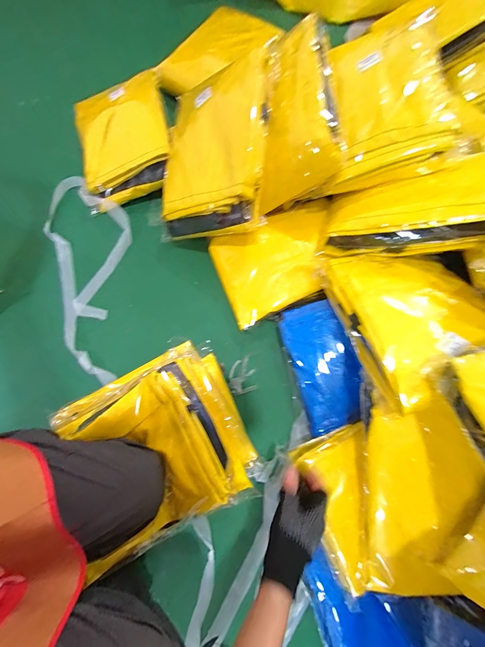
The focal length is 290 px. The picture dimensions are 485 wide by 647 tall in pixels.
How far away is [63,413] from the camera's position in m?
0.586

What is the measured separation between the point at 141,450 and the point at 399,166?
679mm

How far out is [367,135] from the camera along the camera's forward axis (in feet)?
1.798

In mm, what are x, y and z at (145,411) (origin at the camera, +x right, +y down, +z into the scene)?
(-162, 147, 481)

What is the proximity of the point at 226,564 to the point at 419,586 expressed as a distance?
1.131ft

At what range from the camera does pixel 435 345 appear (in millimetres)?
423

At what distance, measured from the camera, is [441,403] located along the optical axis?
0.413 m

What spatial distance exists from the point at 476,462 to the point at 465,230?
361mm

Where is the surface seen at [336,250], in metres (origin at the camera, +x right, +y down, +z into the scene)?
(0.197, -0.152, 0.603)

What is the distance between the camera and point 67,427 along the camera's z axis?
52.8 cm

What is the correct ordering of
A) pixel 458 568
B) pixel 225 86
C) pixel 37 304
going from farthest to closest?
pixel 37 304 > pixel 225 86 > pixel 458 568

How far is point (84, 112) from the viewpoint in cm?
76.4

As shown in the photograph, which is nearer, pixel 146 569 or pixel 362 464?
pixel 362 464

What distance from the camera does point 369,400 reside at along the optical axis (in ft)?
1.602

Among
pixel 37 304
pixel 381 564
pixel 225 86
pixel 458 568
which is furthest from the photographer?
pixel 37 304

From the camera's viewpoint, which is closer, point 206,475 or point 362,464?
point 206,475

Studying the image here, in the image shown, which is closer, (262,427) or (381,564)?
(381,564)

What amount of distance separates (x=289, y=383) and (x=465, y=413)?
0.354m

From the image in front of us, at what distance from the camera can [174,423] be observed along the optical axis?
455 millimetres

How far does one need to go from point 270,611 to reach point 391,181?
2.281 ft

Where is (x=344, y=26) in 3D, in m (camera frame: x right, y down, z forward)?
(0.327, -0.953, 0.924)

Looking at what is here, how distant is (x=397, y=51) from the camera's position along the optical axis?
1.761 ft

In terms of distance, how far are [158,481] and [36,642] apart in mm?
189
